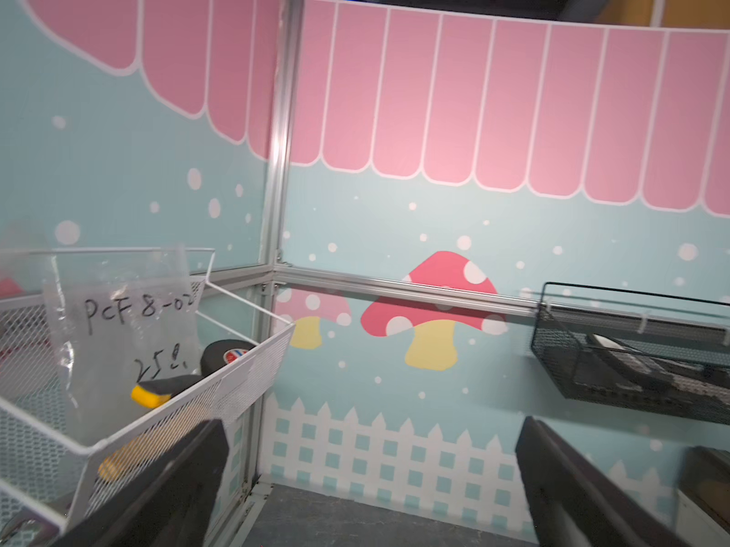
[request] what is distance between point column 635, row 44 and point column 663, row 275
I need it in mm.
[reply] 408 mm
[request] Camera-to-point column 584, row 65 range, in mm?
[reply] 565 mm
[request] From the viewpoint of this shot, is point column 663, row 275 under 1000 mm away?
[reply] Yes
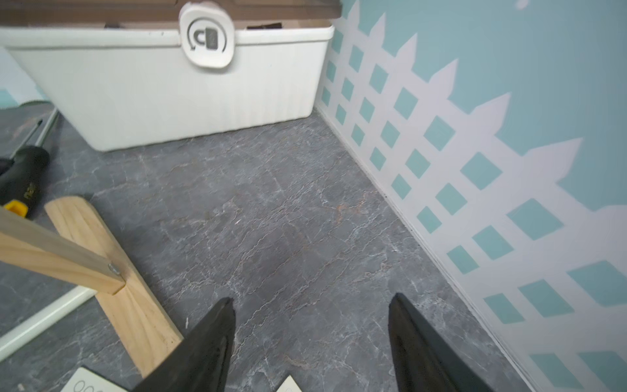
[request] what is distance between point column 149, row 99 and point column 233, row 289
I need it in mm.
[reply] 225 mm
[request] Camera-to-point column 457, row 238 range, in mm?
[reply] 273 mm
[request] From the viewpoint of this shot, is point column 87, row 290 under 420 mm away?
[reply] Yes
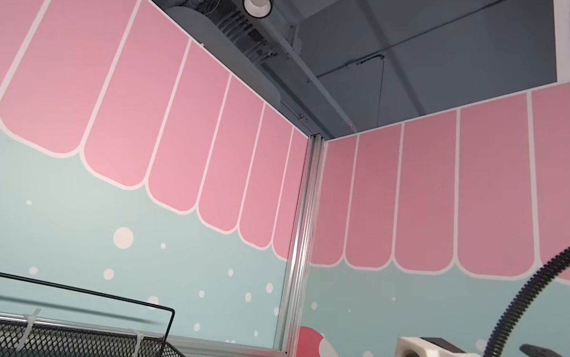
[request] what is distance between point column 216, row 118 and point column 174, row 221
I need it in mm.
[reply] 215 mm
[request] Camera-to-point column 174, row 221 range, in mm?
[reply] 527 mm
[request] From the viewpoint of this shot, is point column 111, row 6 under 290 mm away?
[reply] No
